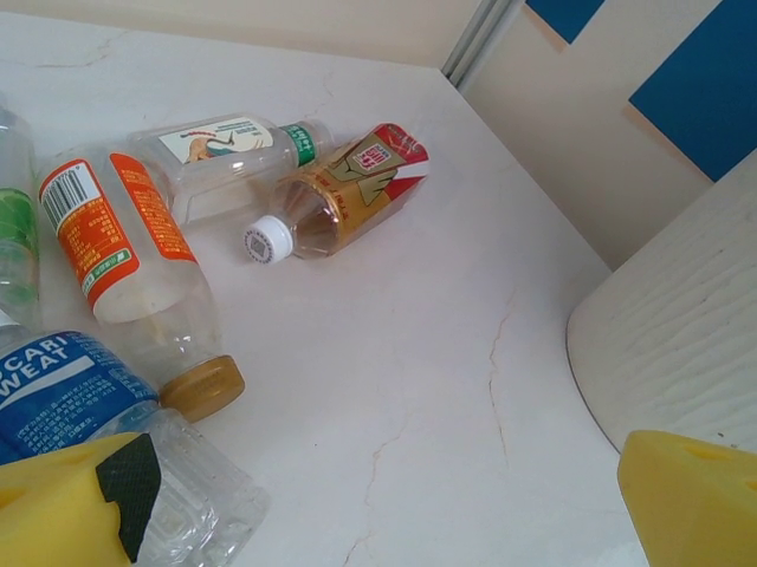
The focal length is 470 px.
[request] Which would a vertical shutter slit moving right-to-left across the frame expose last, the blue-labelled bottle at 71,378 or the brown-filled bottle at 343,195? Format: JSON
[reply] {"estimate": "the blue-labelled bottle"}
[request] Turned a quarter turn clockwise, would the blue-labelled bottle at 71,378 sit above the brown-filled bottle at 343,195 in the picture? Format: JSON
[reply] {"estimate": "yes"}
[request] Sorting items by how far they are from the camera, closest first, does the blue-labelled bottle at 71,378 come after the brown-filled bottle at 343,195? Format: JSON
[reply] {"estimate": "no"}
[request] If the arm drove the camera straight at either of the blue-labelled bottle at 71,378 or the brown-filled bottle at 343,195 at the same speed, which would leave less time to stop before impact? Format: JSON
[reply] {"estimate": "the blue-labelled bottle"}
